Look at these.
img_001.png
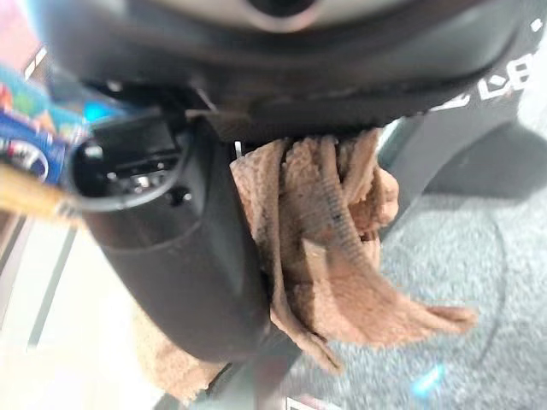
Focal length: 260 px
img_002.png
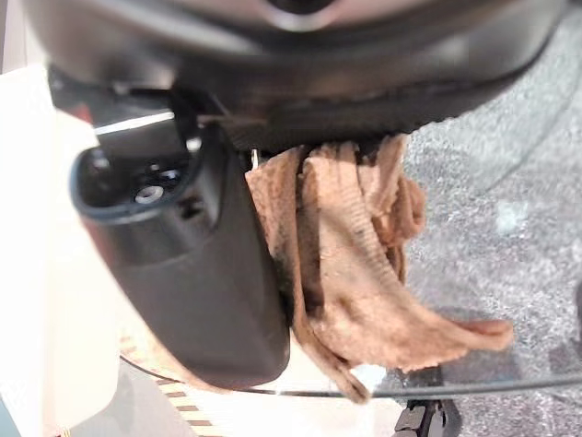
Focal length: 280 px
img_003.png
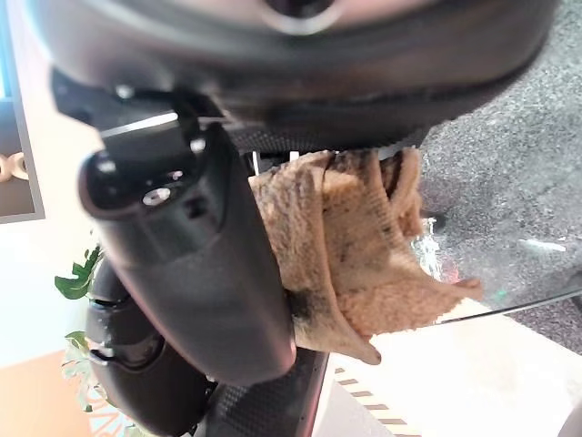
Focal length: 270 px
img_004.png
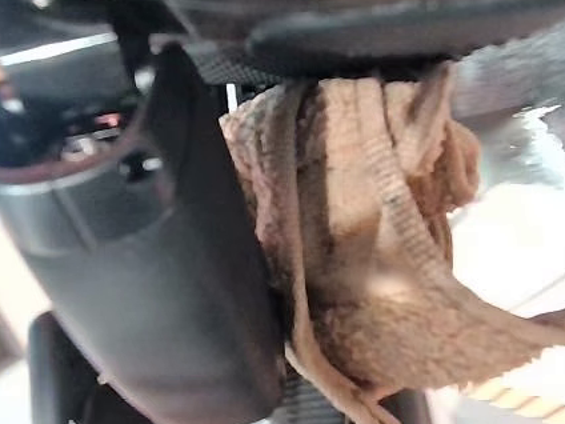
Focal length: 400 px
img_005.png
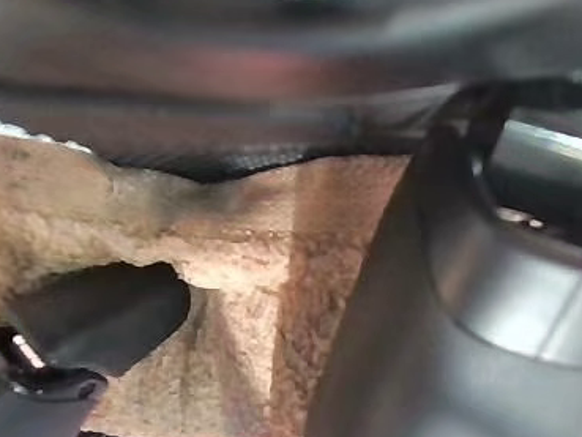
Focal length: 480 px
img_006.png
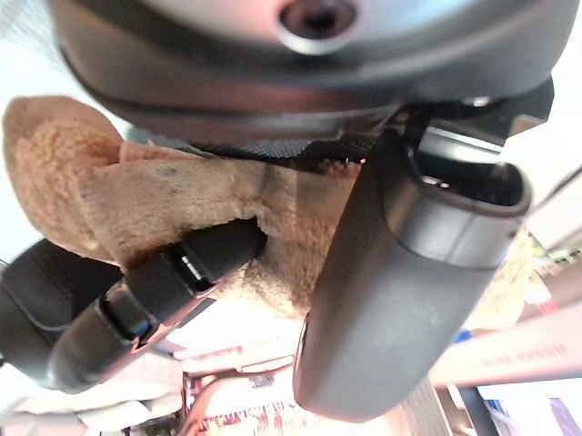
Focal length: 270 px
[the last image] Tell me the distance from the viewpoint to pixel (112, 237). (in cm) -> 9.9 cm
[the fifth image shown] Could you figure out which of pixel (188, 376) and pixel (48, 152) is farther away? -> pixel (188, 376)
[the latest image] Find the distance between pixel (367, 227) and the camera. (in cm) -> 7.0 cm
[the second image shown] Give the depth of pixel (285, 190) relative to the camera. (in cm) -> 7.9 cm
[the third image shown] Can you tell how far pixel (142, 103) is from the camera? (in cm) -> 5.1 cm
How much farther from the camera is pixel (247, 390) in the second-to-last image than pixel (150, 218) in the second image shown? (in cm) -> 5.1 cm
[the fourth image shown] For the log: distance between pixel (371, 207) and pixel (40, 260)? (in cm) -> 5.5 cm
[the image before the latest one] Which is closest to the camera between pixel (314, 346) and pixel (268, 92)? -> pixel (268, 92)
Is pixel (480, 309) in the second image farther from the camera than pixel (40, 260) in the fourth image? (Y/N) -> Y
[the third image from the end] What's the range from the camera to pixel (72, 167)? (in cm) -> 5.3 cm
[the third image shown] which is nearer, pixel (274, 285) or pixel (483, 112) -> pixel (274, 285)
